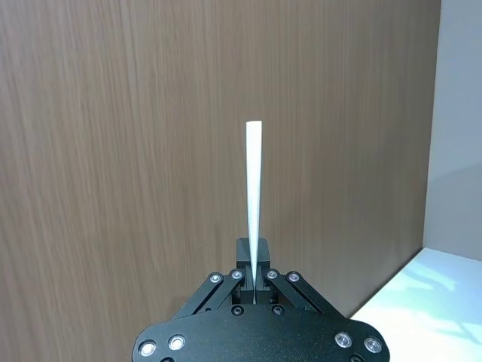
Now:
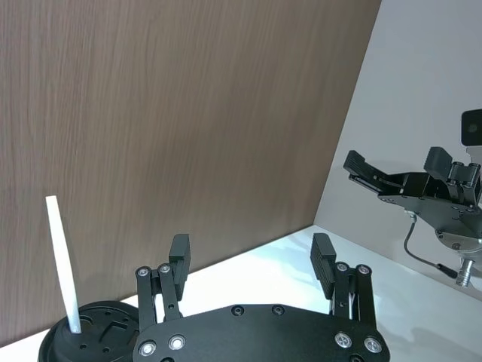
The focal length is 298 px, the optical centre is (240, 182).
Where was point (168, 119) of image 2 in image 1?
[271, 199]
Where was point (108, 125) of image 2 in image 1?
[220, 229]
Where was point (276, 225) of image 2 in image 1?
[388, 263]
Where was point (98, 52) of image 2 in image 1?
[199, 161]
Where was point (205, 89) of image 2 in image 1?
[299, 154]
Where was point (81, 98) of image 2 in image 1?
[192, 213]
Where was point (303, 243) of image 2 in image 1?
[424, 277]
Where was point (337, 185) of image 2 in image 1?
[441, 198]
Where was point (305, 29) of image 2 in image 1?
[377, 51]
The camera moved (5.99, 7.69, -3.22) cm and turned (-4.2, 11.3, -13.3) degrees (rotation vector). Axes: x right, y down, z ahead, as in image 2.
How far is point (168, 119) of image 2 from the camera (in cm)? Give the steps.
Same point in image 1: (271, 199)
Lens distortion: small
Without the rotation = (271, 199) rotated by (4.2, -11.3, 13.3) degrees = (210, 177)
Shift in y = 177 - 119 = 58 px
Pixels from centre = 177 - 182 = -5 px
Depth = (focal length * move down - pixels from centre * move ahead) / shift = (298 * 7.69 - (-5) * (-3.22)) / 58 = (2291.62 - 16.1) / 58 = 2275.52 / 58 = 39.2 cm
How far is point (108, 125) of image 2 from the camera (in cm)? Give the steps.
Same point in image 1: (220, 229)
Lens distortion: small
Without the rotation = (220, 229) rotated by (4.2, -11.3, 13.3) degrees = (152, 195)
Shift in y = 195 - 125 = 70 px
Pixels from centre = 195 - 182 = 13 px
Depth = (focal length * move down - pixels from centre * move ahead) / shift = (298 * 7.69 - 13 * (-3.22)) / 70 = (2291.62 - (-41.86)) / 70 = 2333.48 / 70 = 33.3 cm
